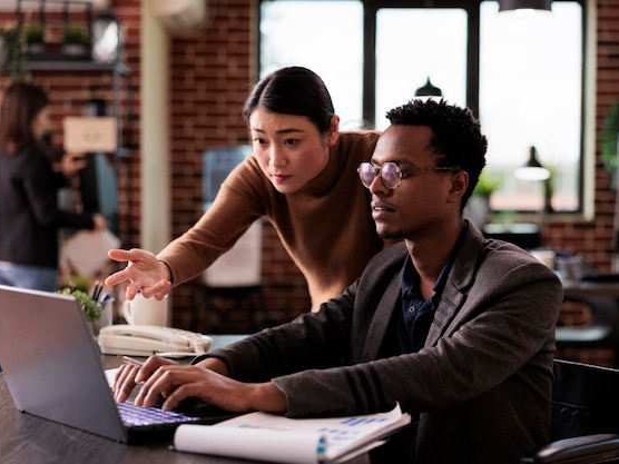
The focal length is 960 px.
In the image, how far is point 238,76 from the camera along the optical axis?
663cm

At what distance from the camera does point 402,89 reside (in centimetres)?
680

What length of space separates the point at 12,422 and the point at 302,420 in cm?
47

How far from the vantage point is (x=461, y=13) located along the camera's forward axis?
22.1ft

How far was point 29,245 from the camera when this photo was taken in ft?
14.5

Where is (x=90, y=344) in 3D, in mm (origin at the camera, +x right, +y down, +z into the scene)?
(-290, 149, 1277)

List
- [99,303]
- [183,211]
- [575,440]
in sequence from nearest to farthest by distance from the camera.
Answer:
[575,440] → [99,303] → [183,211]

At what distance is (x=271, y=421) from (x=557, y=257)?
3391 mm

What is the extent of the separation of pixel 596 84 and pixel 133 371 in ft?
18.5

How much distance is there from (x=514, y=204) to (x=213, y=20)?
2459 millimetres

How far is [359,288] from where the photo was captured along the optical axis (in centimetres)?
199

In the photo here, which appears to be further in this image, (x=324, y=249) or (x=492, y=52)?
(x=492, y=52)

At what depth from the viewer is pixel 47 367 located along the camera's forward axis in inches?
55.8

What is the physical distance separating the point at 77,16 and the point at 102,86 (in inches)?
16.4

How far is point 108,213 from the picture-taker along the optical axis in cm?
516

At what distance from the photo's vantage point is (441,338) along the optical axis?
1.54 meters

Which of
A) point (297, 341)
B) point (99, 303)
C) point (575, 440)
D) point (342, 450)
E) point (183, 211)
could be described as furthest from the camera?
point (183, 211)

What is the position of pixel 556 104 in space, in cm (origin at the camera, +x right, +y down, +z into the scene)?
(174, -90, 675)

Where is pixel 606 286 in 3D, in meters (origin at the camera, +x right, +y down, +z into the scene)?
(1.25, 0.23, 4.04)

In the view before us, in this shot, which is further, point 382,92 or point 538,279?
point 382,92

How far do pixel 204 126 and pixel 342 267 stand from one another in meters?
4.31

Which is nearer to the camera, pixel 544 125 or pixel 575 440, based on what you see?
pixel 575 440

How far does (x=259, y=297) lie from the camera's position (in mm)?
6466
